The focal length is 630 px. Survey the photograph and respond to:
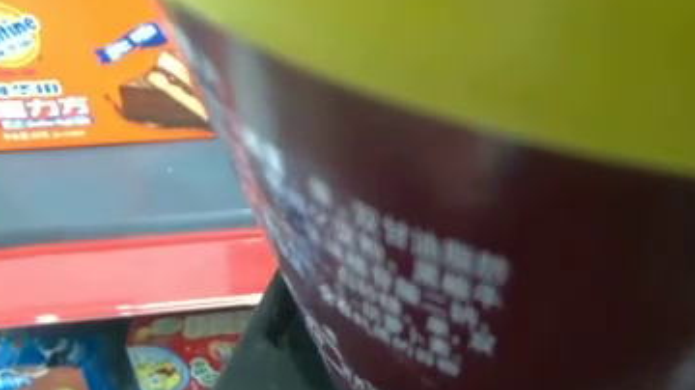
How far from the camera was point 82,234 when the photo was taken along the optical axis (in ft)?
1.10

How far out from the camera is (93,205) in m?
0.35

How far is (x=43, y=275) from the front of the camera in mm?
334

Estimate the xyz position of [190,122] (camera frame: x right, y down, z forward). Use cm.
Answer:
(-9.0, -4.2, 38.3)

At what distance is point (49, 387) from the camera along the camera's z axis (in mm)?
632

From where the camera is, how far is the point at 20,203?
0.35 metres

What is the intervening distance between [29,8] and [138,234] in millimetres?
122

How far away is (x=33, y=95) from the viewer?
1.184 ft

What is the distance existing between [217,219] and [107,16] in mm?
117

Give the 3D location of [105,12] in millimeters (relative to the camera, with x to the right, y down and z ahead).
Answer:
(-121, -92, 339)

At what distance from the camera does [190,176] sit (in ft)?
1.19

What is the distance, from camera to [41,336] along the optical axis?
2.063 ft

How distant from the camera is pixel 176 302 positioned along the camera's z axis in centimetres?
34.5

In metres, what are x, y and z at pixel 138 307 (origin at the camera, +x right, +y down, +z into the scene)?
(-0.107, 0.058, 0.344)
